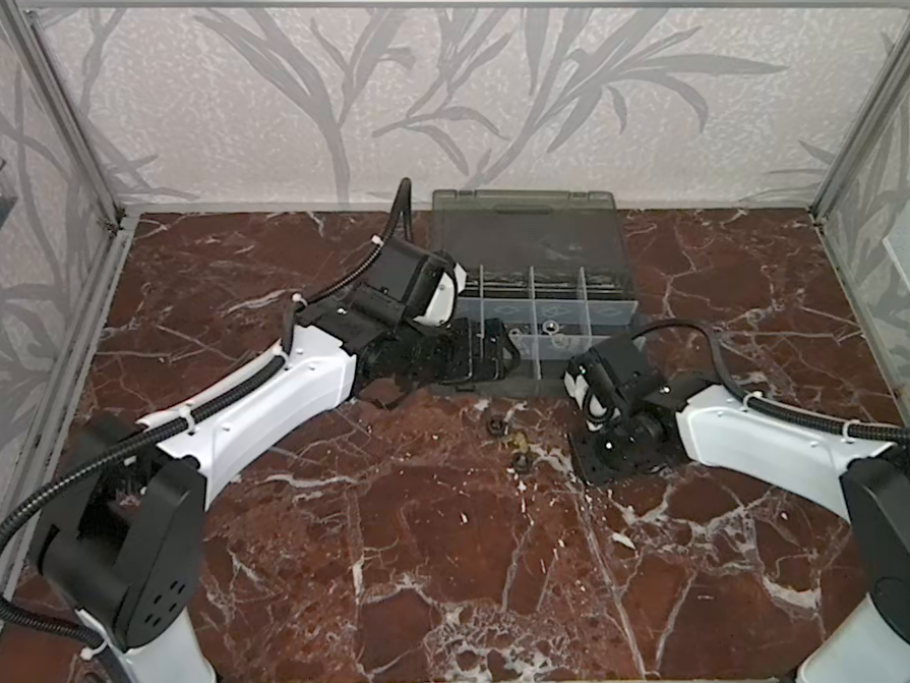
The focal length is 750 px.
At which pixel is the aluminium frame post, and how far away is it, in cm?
(870, 118), 111.4 cm
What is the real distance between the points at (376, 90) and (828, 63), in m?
0.657
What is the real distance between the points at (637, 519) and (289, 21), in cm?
79.0
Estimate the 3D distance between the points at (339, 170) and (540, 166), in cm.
33.1
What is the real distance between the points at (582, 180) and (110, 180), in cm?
77.5
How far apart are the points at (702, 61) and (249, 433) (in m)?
0.860
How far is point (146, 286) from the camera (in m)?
1.144
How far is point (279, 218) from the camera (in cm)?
123.8
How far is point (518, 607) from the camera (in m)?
0.844
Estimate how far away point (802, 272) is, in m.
1.166
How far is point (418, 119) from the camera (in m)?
1.158
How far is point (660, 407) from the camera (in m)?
0.672
